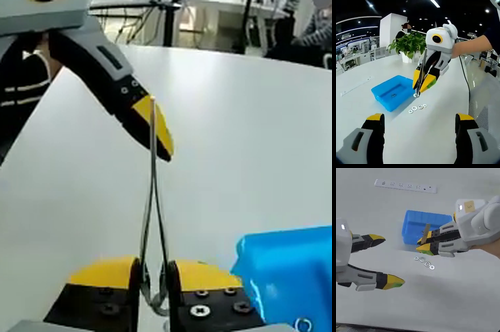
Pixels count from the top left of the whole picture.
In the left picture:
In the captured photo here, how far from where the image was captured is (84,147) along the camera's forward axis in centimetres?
35.6

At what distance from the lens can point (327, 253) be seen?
235mm

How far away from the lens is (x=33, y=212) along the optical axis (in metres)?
0.266

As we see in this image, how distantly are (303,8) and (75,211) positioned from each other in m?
2.916

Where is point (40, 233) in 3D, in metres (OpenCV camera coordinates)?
(-0.122, 0.069, 0.248)

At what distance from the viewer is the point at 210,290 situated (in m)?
0.087

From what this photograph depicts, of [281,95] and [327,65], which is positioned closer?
[281,95]

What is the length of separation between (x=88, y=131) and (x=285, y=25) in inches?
91.32

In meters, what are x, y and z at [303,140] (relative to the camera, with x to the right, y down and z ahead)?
(0.228, -0.037, 0.420)

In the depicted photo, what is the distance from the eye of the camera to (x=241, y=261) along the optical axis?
201mm

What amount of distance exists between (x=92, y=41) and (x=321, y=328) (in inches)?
12.35

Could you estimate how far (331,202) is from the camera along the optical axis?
316 millimetres

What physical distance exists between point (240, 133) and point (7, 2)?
1.180ft

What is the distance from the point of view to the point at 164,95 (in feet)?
1.602

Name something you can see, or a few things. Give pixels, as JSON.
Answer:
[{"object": "tweezers", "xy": [153, 188]}]

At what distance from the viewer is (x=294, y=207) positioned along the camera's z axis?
0.307 metres

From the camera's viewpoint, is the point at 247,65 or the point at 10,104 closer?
the point at 247,65
